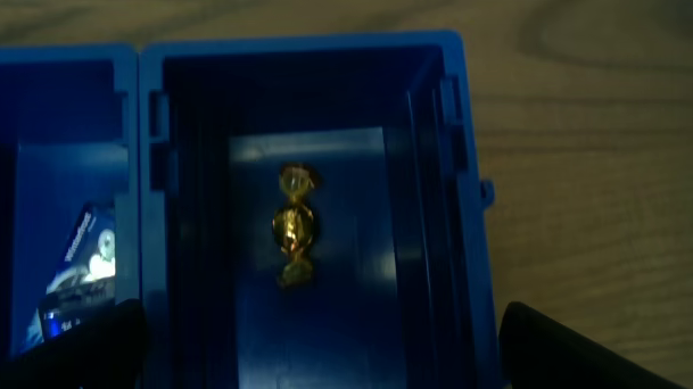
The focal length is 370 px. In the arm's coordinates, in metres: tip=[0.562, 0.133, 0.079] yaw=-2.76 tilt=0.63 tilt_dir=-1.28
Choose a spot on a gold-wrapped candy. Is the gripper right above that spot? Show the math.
Gold-wrapped candy: at (296, 230)
Spot straight below the gripper: (316, 273)
Error right in the picture ≈ -0.010 m
Error up in the picture ≈ 0.020 m
Picture right, in the arm's axes = (cos(yaw), sin(yaw)) = (cos(-2.76), sin(-2.76)) = (-0.928, -0.372)
Picture up, in the arm's axes = (-sin(yaw), cos(yaw)) = (0.372, -0.928)
Move = error right × picture right + error up × picture up = -0.010 × (-0.928, -0.372) + 0.020 × (0.372, -0.928) = (0.017, -0.015) m
New position = tip + move = (0.562, 0.133) + (0.017, -0.015) = (0.579, 0.118) m
Length of the move = √(0.017² + (-0.015)²) = 0.023 m
Lined up (within 0.02 m)? 0.023 ≥ 0.02, so no
